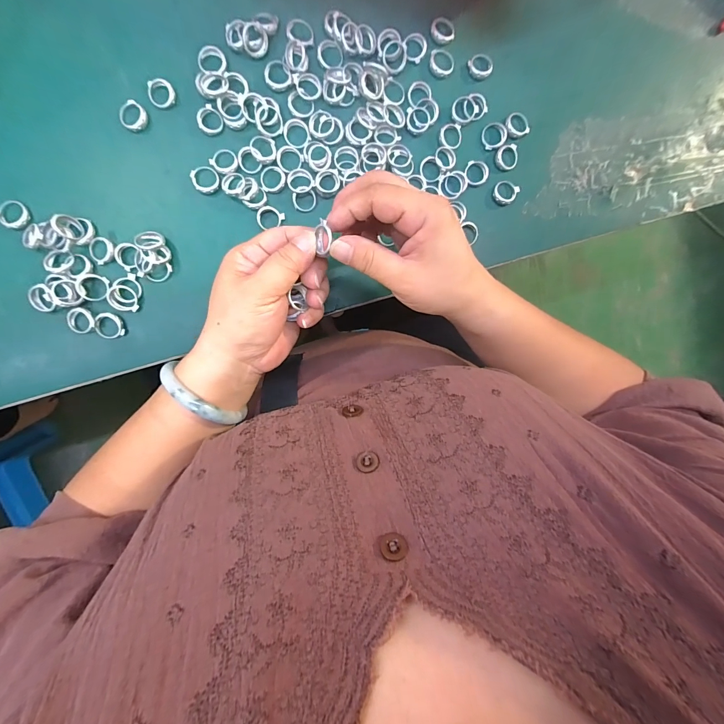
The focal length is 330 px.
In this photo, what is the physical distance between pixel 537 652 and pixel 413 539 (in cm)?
5.9

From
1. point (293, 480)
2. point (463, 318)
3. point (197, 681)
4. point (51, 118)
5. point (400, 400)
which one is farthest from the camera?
point (51, 118)

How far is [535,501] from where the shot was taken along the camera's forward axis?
0.16 meters

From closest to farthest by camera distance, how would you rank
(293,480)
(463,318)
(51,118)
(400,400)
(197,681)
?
(197,681) < (293,480) < (400,400) < (463,318) < (51,118)

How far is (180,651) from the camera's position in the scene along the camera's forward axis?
5.25 inches

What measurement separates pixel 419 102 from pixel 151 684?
1.325ft

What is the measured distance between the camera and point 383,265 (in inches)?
8.39

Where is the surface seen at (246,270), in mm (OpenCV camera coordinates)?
(-77, -61, 221)

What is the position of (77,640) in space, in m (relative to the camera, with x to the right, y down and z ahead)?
(-0.121, 0.119, 0.141)

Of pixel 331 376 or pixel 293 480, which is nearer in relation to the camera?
pixel 293 480

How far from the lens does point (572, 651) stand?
124 mm

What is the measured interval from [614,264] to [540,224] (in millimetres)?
1068

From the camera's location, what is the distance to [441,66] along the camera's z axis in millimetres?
286

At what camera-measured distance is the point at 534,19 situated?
0.29 m

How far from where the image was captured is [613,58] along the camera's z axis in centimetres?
29.9

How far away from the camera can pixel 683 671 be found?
0.12 metres

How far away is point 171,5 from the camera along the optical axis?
0.861ft

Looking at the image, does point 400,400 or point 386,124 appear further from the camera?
point 386,124

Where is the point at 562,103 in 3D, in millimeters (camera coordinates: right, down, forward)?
(182, -235, 302)

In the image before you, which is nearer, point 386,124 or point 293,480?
point 293,480

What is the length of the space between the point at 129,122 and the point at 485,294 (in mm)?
313

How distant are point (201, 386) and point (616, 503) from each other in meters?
0.24

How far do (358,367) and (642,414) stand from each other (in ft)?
0.71
